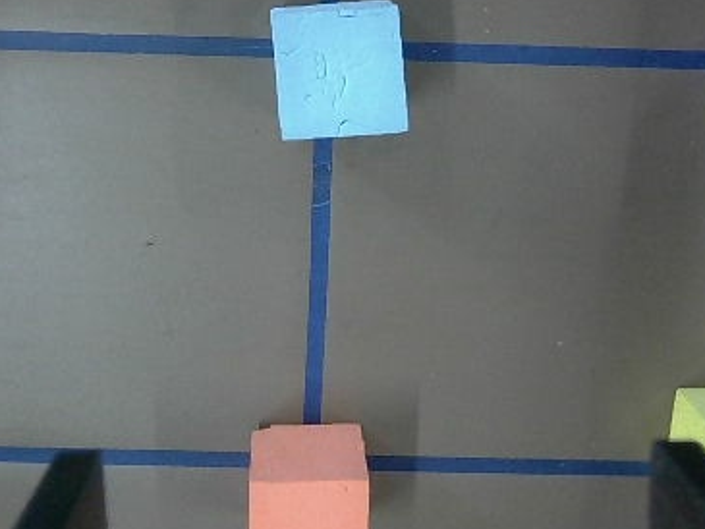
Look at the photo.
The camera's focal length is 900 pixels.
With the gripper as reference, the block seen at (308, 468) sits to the left.
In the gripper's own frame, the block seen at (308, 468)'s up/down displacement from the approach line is 0.15 m down.
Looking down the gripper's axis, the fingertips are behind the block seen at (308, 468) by 0.30 m.
